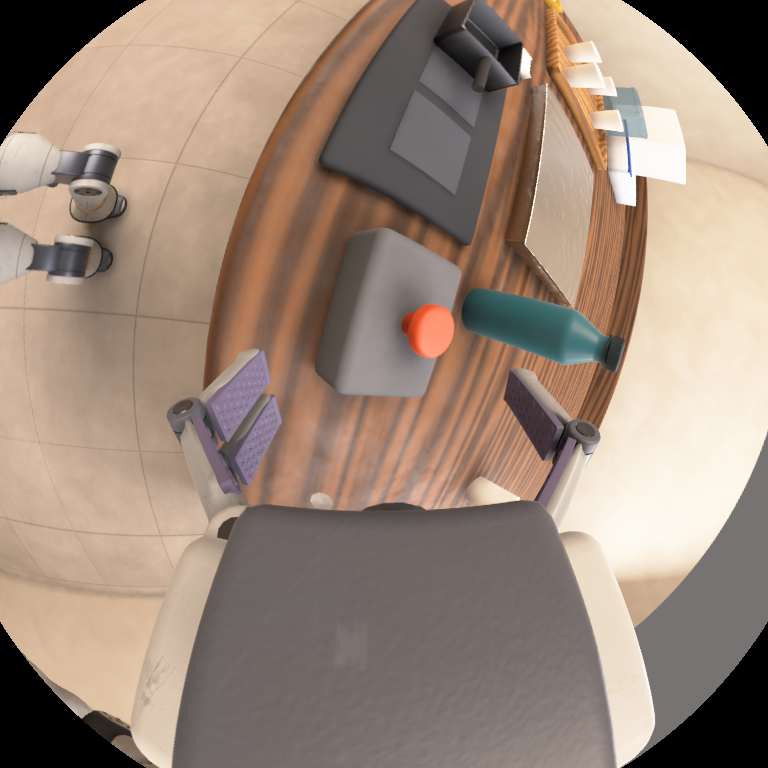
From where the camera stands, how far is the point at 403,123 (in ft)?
0.506

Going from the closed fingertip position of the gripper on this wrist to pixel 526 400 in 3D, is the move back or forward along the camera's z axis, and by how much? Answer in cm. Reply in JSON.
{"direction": "back", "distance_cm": 2.4}

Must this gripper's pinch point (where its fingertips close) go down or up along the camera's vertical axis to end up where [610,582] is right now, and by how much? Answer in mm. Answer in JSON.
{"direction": "down", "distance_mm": 32}

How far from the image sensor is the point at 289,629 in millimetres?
12

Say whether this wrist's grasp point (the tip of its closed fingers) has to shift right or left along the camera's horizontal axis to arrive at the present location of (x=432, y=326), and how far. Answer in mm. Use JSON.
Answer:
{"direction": "right", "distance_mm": 28}

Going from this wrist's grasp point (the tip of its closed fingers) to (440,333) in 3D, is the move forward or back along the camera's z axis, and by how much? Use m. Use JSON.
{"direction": "forward", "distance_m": 0.042}

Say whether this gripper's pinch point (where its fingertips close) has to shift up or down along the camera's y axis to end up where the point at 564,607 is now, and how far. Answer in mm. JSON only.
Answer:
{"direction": "down", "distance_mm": 16}

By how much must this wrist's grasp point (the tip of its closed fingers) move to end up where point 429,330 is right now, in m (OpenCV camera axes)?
(0.026, -0.035, 0.035)

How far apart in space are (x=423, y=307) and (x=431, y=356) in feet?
0.108

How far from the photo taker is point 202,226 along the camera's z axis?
61.1 centimetres

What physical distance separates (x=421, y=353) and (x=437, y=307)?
3.2cm

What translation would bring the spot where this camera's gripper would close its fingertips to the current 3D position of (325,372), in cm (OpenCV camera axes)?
(-4.6, -0.9, 6.3)

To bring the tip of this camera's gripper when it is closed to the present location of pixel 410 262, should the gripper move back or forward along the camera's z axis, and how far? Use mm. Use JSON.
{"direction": "forward", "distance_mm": 42}

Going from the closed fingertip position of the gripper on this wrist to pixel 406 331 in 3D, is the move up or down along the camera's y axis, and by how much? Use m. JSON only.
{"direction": "up", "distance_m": 0.038}

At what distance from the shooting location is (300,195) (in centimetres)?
15.6

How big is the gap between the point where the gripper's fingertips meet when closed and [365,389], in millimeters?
63

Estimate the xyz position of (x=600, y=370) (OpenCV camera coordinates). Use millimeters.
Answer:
(1373, -86, 1345)

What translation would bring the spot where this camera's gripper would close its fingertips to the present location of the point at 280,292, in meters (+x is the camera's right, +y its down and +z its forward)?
(-0.077, -0.067, 0.046)

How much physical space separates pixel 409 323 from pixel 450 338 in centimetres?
3.3

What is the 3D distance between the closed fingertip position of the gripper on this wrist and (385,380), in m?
0.069
